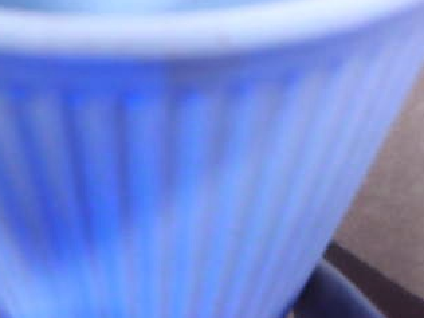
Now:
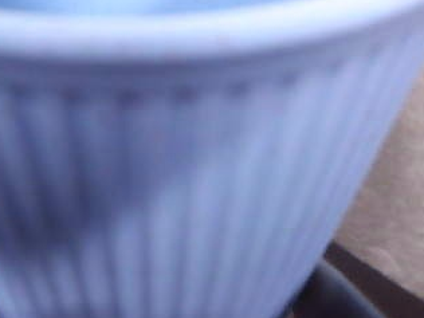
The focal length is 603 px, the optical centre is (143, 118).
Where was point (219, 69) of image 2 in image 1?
moved
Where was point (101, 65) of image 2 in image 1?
moved
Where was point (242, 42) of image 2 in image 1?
moved
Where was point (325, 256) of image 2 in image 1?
on the gripper
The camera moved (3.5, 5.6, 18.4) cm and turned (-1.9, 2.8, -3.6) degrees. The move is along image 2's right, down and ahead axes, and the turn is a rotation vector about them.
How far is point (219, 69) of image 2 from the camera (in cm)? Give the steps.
Match in image 1: it moved, so can't triangulate
Depth by eye: about 4.7 cm
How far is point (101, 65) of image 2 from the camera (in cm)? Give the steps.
Match in image 1: it moved, so can't triangulate
Depth by eye: about 4.6 cm
